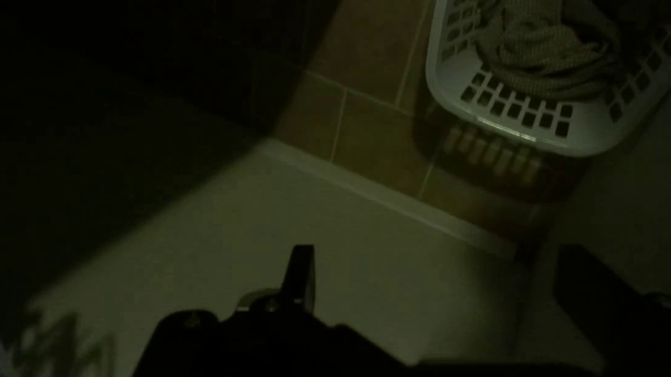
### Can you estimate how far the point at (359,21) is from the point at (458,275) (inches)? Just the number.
31.1

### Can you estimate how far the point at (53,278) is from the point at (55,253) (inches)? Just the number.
3.0

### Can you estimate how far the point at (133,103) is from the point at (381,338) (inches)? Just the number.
48.0

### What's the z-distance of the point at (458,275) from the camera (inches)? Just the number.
52.8

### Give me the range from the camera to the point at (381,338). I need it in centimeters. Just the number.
117.1

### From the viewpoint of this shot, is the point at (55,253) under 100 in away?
Yes

